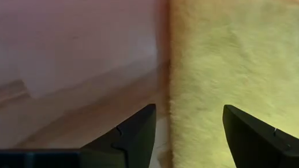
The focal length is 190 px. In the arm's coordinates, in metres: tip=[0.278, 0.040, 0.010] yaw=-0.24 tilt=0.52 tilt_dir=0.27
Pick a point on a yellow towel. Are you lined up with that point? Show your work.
Yellow towel: at (244, 74)
Going straight down, the gripper lands at: (171, 103)
Error right in the picture ~ 0.066 m
Error up in the picture ~ 0.020 m
Picture right, in the arm's axes = (cos(yaw), sin(yaw)) = (cos(-0.24), sin(-0.24)) = (0.971, -0.238)
Picture up, in the arm's axes = (-sin(yaw), cos(yaw)) = (0.238, 0.971)
Move = error right * picture right + error up * picture up = 0.066 * (0.971, -0.238) + 0.020 * (0.238, 0.971) = (0.069, 0.004) m
Target = tip + move = (0.278, 0.040) + (0.069, 0.004) = (0.347, 0.044) m
Distance to move = sqrt(0.069**2 + 0.004**2) = 0.069 m
Lined up (within 0.02 m)? 0.069 >= 0.02, so no
